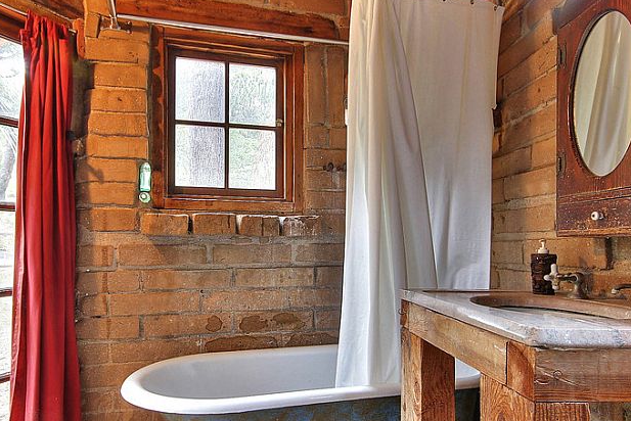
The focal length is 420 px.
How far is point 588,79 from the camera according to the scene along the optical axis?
127cm

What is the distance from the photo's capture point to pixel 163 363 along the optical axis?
1588 mm

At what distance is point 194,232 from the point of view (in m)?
1.71

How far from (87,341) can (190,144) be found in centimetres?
96

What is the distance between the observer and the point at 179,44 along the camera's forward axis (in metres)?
1.86

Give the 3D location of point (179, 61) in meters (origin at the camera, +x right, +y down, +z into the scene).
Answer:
(-0.63, -0.67, 1.89)

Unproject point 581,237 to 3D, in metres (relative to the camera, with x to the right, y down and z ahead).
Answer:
(0.79, 0.08, 1.31)

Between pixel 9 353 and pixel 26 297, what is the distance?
264mm

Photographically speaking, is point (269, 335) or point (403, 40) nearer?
point (403, 40)

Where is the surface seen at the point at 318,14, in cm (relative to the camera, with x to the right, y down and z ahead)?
(1, -91, 200)

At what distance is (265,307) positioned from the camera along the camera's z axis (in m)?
1.88

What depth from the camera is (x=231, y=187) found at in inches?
75.8

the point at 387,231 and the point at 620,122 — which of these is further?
the point at 387,231

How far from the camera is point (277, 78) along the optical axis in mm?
2016

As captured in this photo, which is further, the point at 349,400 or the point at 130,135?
the point at 130,135

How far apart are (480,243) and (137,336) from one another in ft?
4.69

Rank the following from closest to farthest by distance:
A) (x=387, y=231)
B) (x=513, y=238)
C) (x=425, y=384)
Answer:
(x=425, y=384)
(x=387, y=231)
(x=513, y=238)

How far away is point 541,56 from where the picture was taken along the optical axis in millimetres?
1546

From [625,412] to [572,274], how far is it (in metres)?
0.39

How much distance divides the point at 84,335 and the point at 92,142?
0.80 m

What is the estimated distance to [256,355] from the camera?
1.75m

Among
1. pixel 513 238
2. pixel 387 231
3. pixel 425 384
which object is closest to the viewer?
pixel 425 384

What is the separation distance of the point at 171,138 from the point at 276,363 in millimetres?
1101
